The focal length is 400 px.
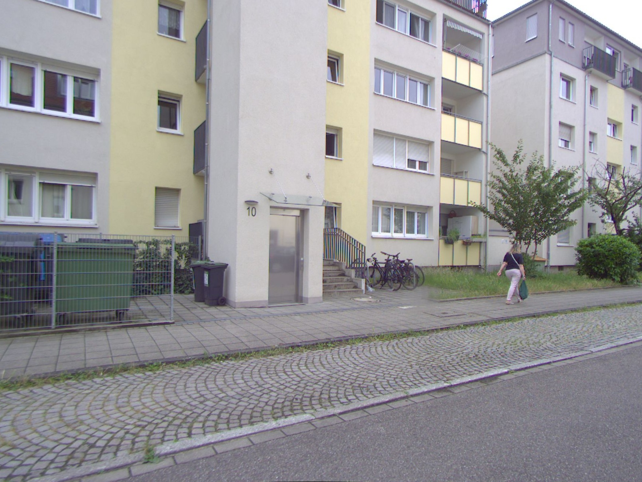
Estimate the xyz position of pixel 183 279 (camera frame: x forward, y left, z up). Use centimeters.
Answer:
(1053, 367, -99)

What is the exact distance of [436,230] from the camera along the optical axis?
711 inches

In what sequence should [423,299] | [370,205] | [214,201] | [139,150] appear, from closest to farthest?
[214,201], [423,299], [139,150], [370,205]

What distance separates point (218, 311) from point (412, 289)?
6369mm

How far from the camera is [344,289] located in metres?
11.1

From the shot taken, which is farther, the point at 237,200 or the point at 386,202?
the point at 386,202

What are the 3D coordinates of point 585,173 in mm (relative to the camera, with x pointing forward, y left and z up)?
(25009, -16569, 4063)

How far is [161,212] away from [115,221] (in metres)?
1.34

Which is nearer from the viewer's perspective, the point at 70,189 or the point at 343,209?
the point at 70,189

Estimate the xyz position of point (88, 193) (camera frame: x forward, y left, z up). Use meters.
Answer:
(11.10, 6.59, 1.30)

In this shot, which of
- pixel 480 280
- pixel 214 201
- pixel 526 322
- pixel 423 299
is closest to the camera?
pixel 526 322

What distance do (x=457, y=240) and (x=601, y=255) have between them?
573cm

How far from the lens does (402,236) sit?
16856 mm

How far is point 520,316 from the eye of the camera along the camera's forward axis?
9132 mm

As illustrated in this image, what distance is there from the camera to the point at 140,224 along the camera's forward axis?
11.4 metres

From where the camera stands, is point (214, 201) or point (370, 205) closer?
point (214, 201)

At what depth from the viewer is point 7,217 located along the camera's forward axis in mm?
10047

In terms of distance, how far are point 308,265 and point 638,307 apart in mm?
9058

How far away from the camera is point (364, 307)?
9.21 meters

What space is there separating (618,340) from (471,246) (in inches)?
498

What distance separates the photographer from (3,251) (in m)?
5.85

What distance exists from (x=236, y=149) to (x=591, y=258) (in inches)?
624

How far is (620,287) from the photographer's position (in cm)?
1495
